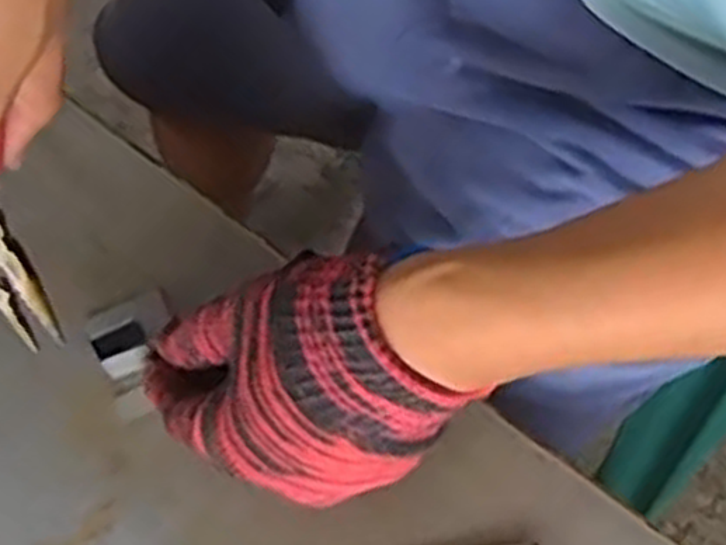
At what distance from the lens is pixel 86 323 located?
467 mm

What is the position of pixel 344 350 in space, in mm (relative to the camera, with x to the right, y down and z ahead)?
(-6, 26, 347)

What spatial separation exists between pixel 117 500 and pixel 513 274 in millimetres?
215

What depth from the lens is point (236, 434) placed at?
0.370 metres

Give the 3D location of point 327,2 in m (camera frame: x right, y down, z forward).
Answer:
(-0.019, -0.149, 0.563)

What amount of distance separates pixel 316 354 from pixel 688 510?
0.924 m

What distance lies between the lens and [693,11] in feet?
1.165

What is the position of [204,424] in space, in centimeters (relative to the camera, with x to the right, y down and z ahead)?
(-6.0, 5.8, 38.9)

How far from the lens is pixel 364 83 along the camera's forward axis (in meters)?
0.554

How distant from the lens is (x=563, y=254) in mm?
331

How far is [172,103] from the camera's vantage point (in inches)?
30.74

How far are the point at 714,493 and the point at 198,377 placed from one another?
90.2 centimetres

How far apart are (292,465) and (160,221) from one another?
6.44 inches

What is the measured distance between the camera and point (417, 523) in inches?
17.16

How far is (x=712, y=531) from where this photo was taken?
115.1 centimetres

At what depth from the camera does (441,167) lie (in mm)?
488

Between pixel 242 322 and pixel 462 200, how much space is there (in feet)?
0.458
